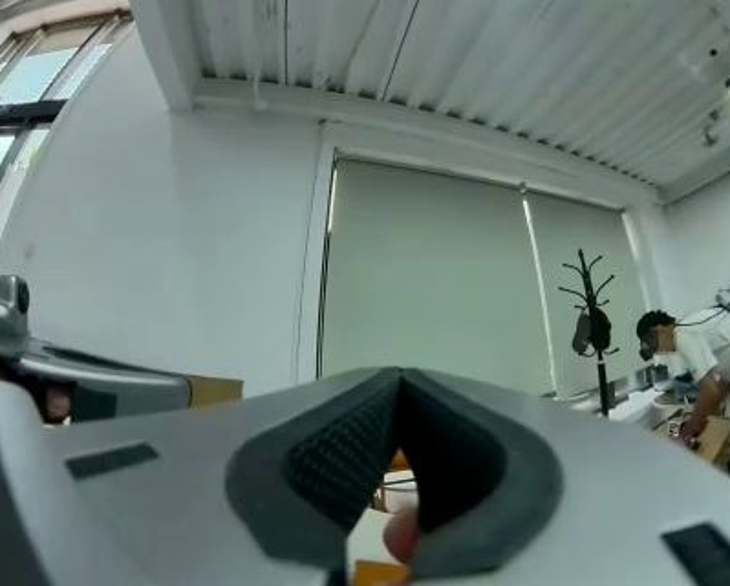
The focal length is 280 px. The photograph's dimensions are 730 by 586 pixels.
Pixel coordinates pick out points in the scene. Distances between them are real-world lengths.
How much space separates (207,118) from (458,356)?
2.385m

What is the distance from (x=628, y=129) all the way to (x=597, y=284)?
156.2 centimetres

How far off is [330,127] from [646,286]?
368.9 cm

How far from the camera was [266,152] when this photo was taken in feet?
5.325

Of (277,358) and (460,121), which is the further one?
(460,121)

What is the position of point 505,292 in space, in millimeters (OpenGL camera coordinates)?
(1056, -22, -1936)

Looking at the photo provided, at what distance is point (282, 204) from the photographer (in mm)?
1584

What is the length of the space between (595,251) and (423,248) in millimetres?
1952

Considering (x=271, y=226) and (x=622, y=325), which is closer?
(x=271, y=226)

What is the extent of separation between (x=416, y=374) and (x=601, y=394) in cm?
201.8

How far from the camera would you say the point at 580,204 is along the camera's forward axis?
2.330 m

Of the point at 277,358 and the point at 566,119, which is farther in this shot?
the point at 566,119

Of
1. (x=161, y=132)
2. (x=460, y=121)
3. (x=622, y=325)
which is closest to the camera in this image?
(x=161, y=132)

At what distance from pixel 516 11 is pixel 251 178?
190.0 centimetres

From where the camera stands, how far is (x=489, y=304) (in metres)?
1.895

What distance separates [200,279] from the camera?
1421mm

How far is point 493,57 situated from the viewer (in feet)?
4.092

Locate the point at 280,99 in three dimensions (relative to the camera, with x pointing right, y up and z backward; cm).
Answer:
(-63.1, 130.1, -160.7)

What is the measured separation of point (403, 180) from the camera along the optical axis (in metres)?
1.975

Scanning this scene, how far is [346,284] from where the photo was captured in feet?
5.767

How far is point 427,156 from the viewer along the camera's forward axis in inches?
74.65

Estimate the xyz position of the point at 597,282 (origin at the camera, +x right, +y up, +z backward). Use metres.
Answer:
(2.225, 0.002, -2.144)

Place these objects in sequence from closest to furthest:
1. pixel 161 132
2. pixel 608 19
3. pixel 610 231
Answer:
1. pixel 608 19
2. pixel 161 132
3. pixel 610 231
